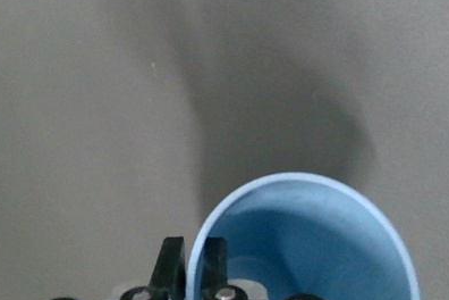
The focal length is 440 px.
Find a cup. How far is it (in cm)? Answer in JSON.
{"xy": [302, 233], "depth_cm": 18.7}
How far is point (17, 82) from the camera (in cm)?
29.6
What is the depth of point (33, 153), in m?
0.310
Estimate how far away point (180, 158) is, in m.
0.253
